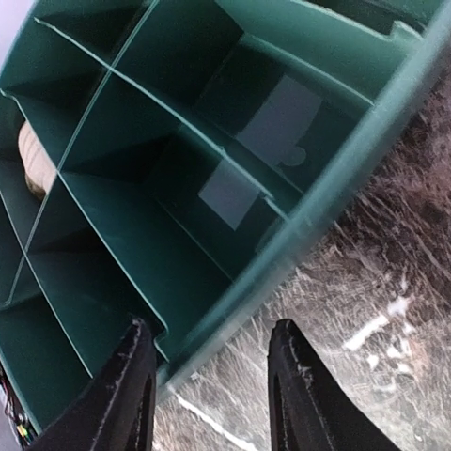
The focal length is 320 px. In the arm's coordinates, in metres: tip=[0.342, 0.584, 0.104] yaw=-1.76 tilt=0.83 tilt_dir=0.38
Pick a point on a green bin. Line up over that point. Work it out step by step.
Green bin: at (184, 163)
Going straight down, the gripper lands at: (225, 335)
Offset right in the picture ≈ -0.070 m
Offset up in the picture ≈ 0.075 m
Picture right, in the arm's axes = (cos(yaw), sin(yaw)) = (cos(-1.76), sin(-1.76)) = (-0.188, -0.982)
Picture up, in the arm's axes = (-sin(yaw), cos(yaw)) = (0.982, -0.188)
Move = offset right × picture right + offset up × picture up = -0.070 × (-0.188, -0.982) + 0.075 × (0.982, -0.188) = (0.087, 0.055) m
Goal = tip + move = (0.342, 0.584) + (0.087, 0.055) = (0.429, 0.639) m
Distance to move = √(0.087² + 0.055²) = 0.103 m
Lined up before moving (within 0.02 m)? 0.103 ≥ 0.02, so no
